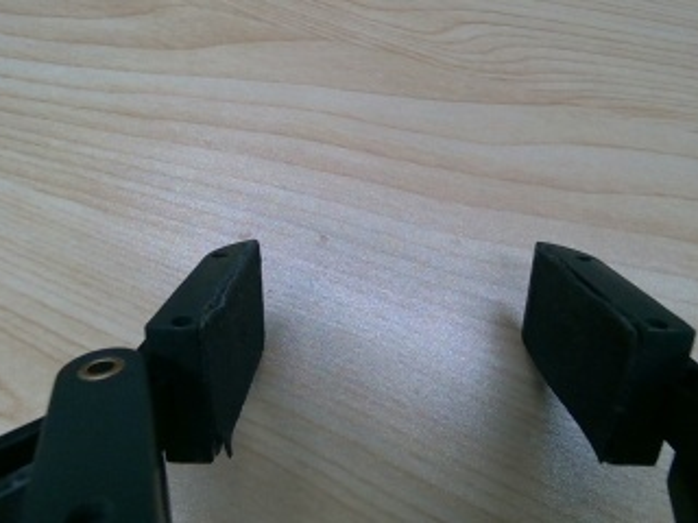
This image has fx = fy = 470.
Prompt: Can you tell how far pixel (352, 458) is from the camera?
Response: It's roughly 9.4 cm from the lens.

Prompt: Length of the straight line joining pixel (387, 277) and pixel (378, 31)?
Response: Around 9.2 cm, point to point.

Prompt: Looking at this photo, is pixel (378, 31) or pixel (387, 277) farther from where the picture was taken?
Response: Pixel (378, 31) is the more distant one.

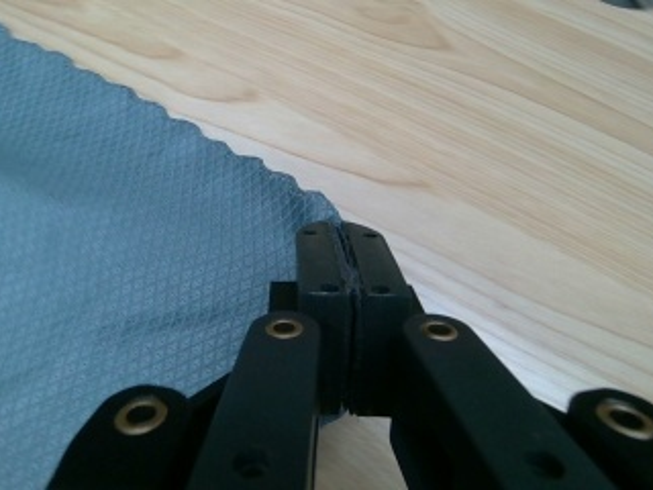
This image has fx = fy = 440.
Prompt: Can you tell how far pixel (576, 382) is from the camera?
Response: It's roughly 12.2 cm from the lens.

Prompt: Length of the straight line joining pixel (54, 292) and pixel (398, 348)?
Response: Around 7.8 cm, point to point.

Prompt: Looking at this photo, is pixel (101, 125) or pixel (143, 405) farther from where the picture was taken?
Response: Pixel (101, 125) is the more distant one.

